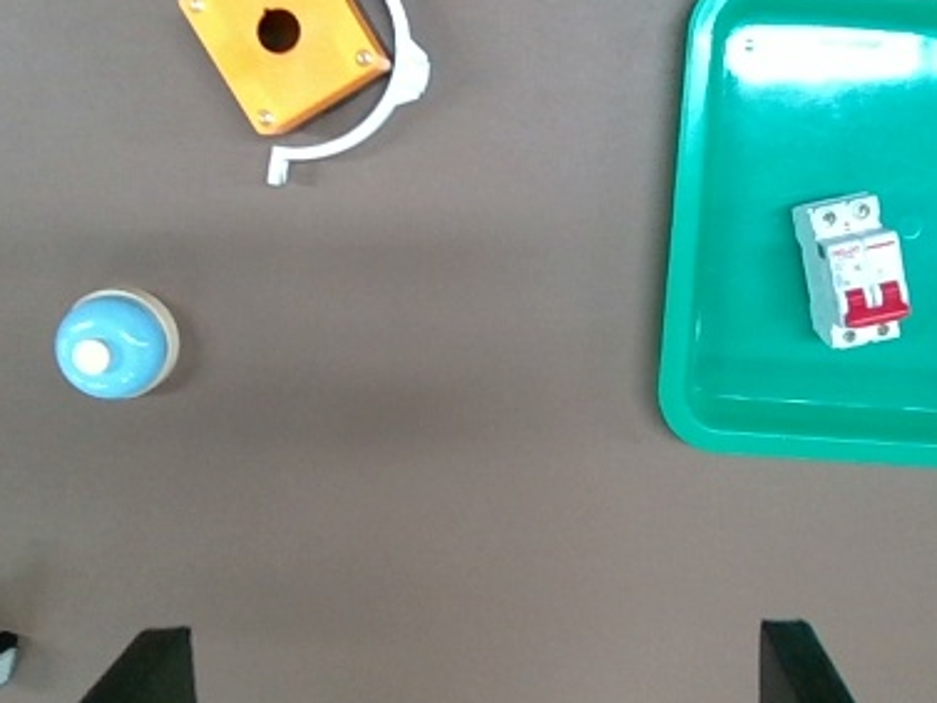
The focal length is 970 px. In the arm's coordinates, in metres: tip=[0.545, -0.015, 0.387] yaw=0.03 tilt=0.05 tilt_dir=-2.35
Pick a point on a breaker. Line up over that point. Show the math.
Breaker: at (851, 269)
Spot straight below the gripper: (541, 291)
Offset right in the image ≈ 0.157 m
Offset up in the image ≈ 0.020 m
Image right, in the arm's axes = (cos(yaw), sin(yaw)) = (cos(0.03), sin(0.03)) = (1.000, 0.030)
Image up, in the arm's axes = (-sin(yaw), cos(yaw)) = (-0.030, 1.000)
Move = offset right × image right + offset up × image up = 0.157 × (1.000, 0.030) + 0.020 × (-0.030, 1.000) = (0.156, 0.025) m
Target = tip + move = (0.545, -0.015) + (0.156, 0.025) = (0.701, 0.010) m
Length of the move = √(0.156² + 0.025²) = 0.158 m
Already lined up (within 0.02 m)? 0.158 ≥ 0.02, so no
